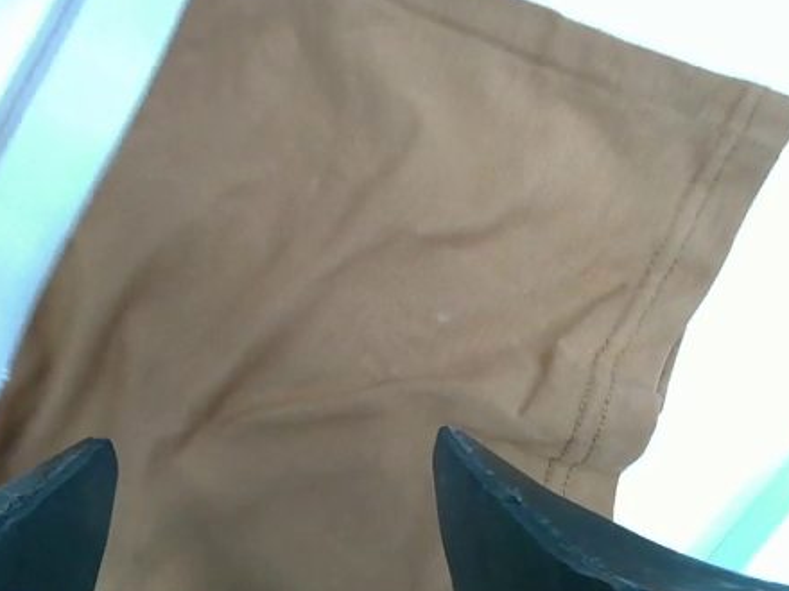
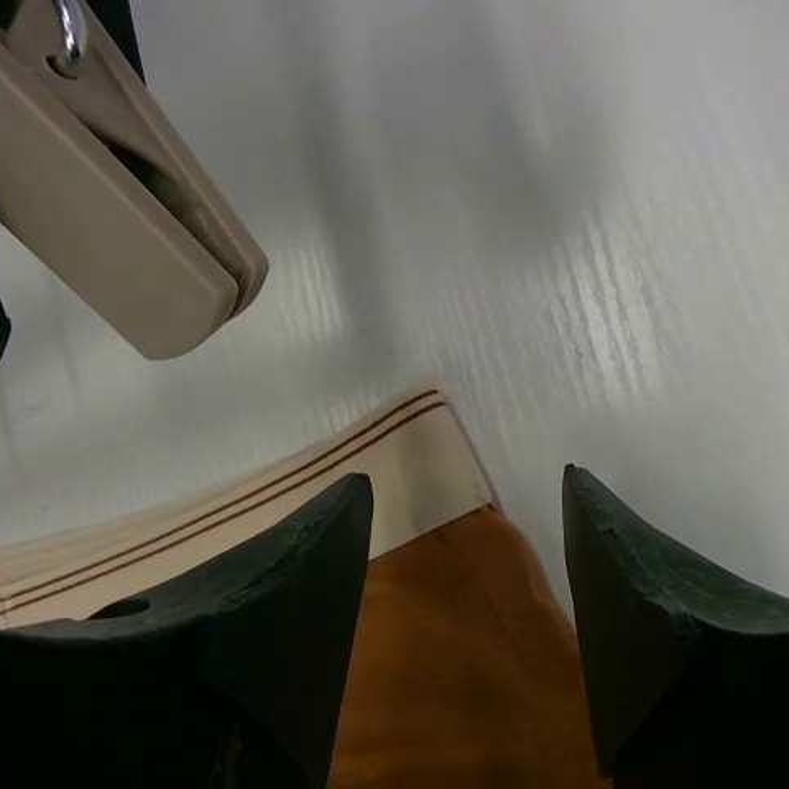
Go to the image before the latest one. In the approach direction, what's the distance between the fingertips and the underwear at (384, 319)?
5.2 cm
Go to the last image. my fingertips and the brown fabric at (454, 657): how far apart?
5.8 cm
